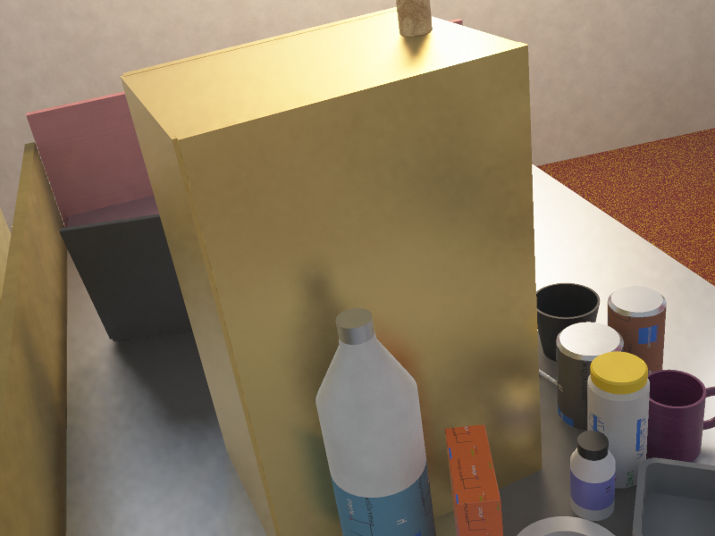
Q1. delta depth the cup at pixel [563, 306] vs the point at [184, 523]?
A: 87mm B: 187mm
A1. B

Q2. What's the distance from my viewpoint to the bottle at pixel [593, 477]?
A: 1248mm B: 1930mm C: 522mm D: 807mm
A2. D

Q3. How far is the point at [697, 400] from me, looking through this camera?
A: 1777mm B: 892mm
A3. B

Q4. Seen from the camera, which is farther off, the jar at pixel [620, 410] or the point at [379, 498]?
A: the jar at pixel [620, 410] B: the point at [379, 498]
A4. A

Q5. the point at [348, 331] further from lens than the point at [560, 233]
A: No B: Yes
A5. A

